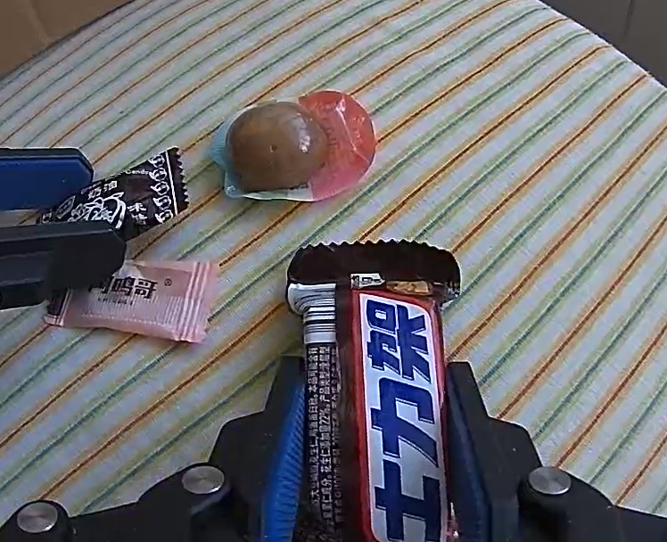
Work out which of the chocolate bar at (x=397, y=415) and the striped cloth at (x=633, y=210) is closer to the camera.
The chocolate bar
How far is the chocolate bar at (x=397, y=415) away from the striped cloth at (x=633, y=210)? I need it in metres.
0.097 m
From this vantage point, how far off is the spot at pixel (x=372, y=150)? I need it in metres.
0.146 m
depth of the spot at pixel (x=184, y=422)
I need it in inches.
5.0 in
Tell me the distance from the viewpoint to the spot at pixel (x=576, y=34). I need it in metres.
0.175 m
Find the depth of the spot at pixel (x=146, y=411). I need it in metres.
0.127 m
